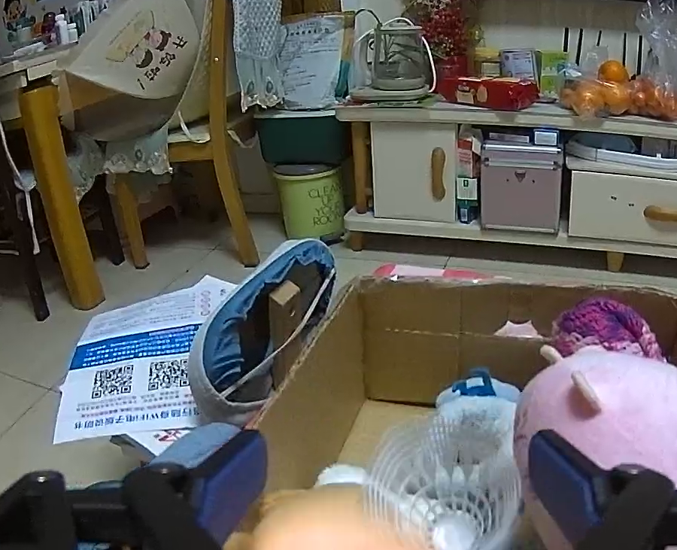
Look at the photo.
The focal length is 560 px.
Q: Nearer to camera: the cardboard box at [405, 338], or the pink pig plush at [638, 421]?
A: The pink pig plush, I think.
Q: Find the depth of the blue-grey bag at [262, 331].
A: I'd say 0.56 metres.
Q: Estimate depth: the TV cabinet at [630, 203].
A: It's 1.24 metres away.
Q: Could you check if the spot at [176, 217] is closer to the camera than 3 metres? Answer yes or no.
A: Yes.
